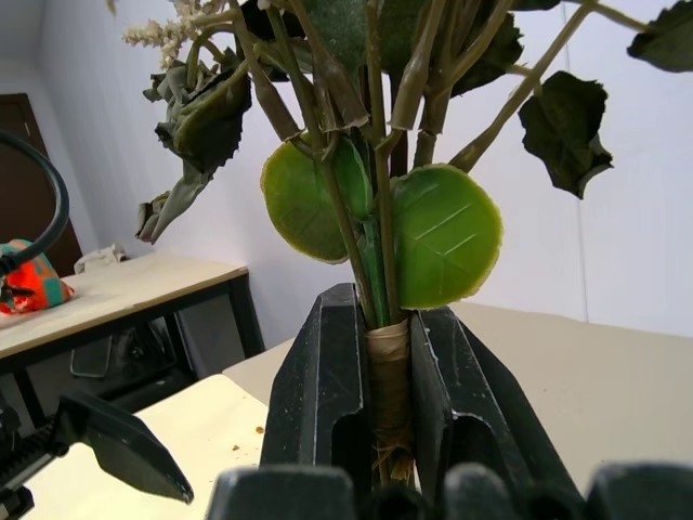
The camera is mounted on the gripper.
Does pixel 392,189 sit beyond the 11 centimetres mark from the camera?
No.
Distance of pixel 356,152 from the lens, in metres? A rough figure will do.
0.08 metres.
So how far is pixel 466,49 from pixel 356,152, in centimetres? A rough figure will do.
3 centimetres.
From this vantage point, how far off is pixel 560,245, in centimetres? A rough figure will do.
60 centimetres.
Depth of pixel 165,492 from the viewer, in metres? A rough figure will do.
0.17 metres.
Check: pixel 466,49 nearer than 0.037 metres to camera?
No.
